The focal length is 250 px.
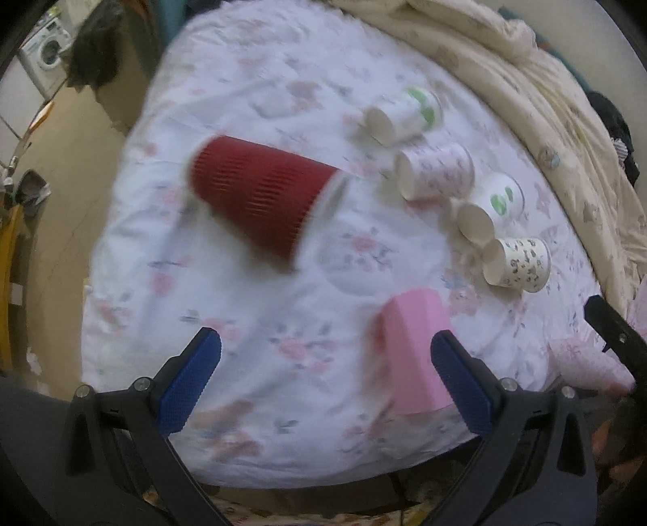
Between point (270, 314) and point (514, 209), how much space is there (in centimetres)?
28.6

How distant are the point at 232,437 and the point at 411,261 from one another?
236 millimetres

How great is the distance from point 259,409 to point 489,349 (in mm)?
239

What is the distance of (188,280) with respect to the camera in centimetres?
19.2

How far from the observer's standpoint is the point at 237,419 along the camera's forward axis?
0.541 feet

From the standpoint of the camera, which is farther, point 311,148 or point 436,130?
point 436,130

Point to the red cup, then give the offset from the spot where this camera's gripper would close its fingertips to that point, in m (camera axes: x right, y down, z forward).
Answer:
(263, 194), offset (-0.041, -0.078, 0.030)

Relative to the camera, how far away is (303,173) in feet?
0.523

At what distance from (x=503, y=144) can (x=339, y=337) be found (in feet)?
1.384

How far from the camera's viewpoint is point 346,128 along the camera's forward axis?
275 mm

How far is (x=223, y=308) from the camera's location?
0.190m

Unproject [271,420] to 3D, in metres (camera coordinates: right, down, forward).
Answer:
(-0.044, 0.131, 0.170)

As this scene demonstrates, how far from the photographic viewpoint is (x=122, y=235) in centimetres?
17.0

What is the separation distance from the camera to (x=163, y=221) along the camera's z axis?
0.191 m

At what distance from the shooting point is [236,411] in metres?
0.167

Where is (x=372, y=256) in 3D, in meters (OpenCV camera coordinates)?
(0.045, -0.003, 0.238)

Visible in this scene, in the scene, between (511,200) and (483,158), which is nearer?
(511,200)

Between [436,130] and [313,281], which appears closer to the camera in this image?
[313,281]
